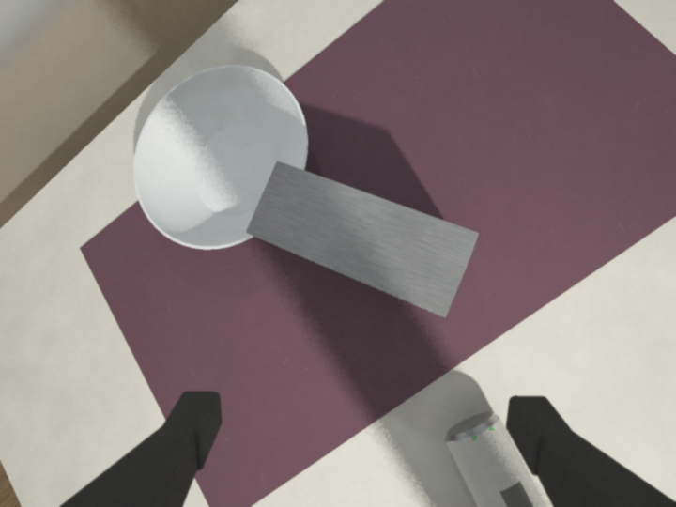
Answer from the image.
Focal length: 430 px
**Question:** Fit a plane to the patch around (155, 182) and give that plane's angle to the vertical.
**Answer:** 40 deg

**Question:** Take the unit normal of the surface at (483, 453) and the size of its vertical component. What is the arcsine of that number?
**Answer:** 87 deg

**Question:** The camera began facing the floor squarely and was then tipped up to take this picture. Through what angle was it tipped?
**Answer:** 17 deg

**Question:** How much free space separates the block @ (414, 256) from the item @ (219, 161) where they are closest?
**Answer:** 0.010 metres

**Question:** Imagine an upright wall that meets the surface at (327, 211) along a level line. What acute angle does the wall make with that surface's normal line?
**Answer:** 0 deg

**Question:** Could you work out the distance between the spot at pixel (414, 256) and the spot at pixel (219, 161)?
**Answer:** 0.305 metres

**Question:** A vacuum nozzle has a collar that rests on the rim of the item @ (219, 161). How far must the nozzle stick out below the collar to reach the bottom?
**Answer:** 0.049 metres

